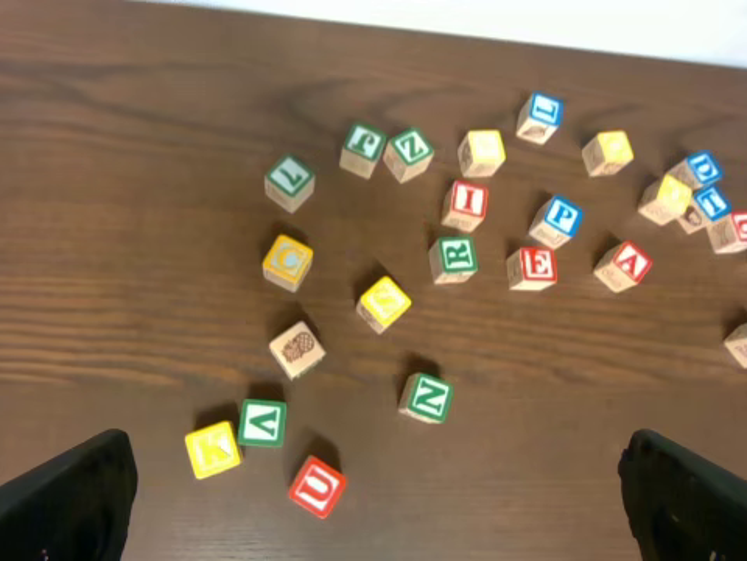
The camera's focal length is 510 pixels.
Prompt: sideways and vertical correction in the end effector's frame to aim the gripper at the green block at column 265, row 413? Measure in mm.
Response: left: 76 millimetres, then down: 166 millimetres

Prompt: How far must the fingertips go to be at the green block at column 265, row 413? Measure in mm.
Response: approx 274 millimetres

